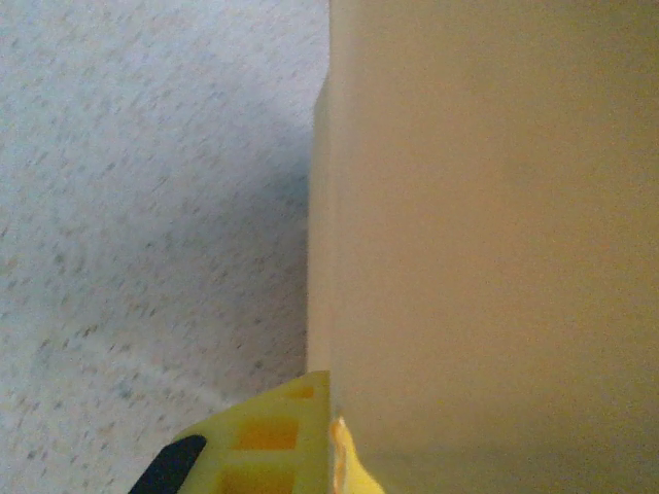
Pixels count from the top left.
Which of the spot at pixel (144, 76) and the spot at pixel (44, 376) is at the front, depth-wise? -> The spot at pixel (44, 376).
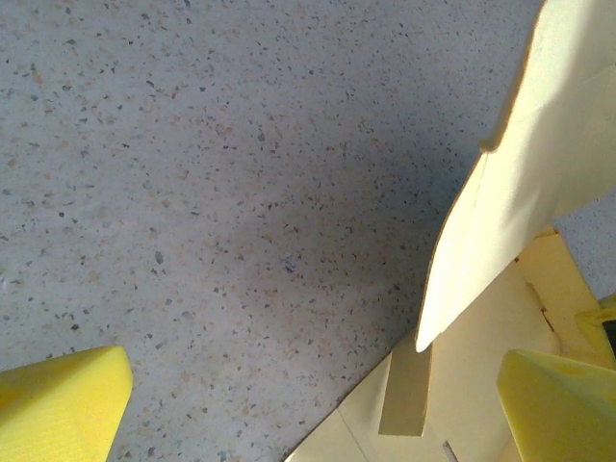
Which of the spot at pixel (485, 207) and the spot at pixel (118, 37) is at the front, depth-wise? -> The spot at pixel (485, 207).
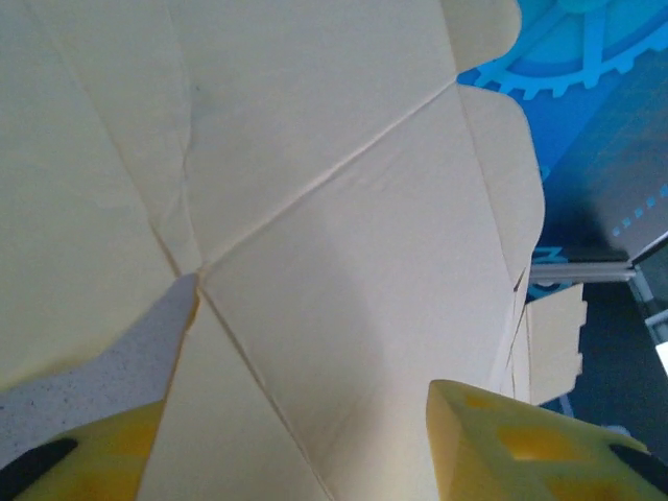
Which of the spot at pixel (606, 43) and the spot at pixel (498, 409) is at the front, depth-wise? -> The spot at pixel (498, 409).
